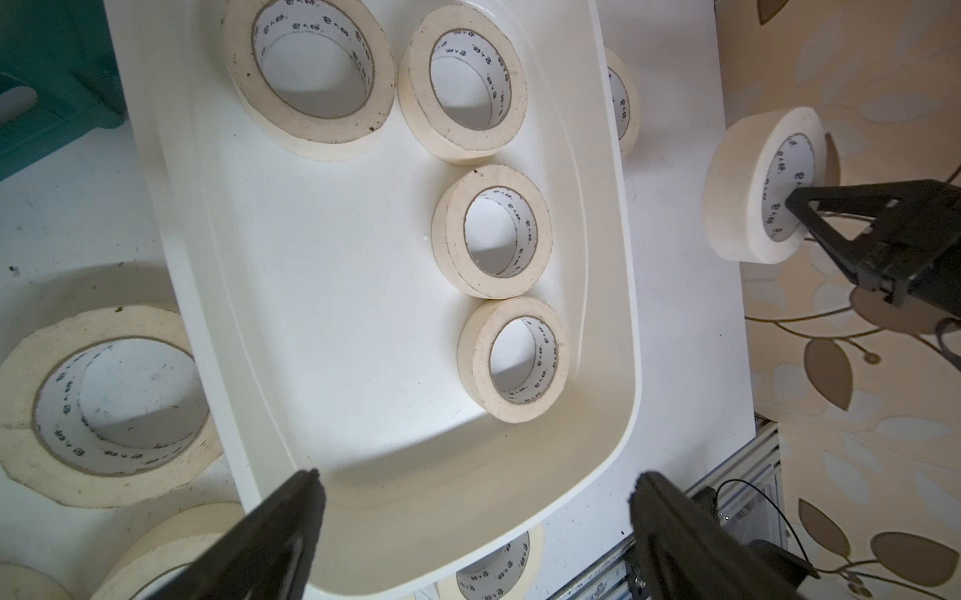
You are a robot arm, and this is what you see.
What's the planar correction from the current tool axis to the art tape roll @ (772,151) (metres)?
right 0.221 metres; up 0.067 metres
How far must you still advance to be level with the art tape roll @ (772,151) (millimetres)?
209 millimetres
